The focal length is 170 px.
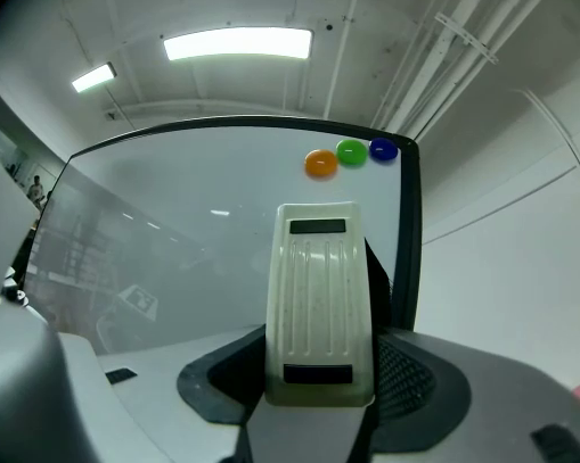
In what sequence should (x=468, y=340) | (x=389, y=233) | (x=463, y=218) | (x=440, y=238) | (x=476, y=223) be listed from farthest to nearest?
1. (x=440, y=238)
2. (x=463, y=218)
3. (x=476, y=223)
4. (x=468, y=340)
5. (x=389, y=233)

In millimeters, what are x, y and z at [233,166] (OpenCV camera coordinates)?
(-61, -68, 178)

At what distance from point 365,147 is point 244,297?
173mm

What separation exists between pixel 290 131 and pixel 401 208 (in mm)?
147

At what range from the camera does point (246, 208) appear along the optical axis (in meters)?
0.15

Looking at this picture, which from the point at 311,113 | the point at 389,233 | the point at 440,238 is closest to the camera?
the point at 389,233

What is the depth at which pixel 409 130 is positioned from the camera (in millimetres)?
1027

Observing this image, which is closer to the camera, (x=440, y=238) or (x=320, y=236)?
(x=320, y=236)

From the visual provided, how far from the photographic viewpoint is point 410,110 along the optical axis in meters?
0.88

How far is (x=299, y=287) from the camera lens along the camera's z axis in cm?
8.8

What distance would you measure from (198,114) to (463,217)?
11.370 ft

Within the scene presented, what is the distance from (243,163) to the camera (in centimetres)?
17.7

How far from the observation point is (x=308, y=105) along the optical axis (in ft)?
6.20

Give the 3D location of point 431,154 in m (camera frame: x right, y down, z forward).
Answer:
(1.428, -0.851, 1.369)

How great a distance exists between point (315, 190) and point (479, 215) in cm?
122.1

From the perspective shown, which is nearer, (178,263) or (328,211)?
(328,211)

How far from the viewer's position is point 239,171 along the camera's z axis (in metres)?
0.17

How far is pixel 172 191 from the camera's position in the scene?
7.17 inches

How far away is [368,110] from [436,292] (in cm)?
198.1

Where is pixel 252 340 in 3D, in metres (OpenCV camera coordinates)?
(-0.019, 0.051, 0.072)

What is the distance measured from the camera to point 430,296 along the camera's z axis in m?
0.91

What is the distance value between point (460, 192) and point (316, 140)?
140.4cm

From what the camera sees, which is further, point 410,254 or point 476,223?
point 476,223
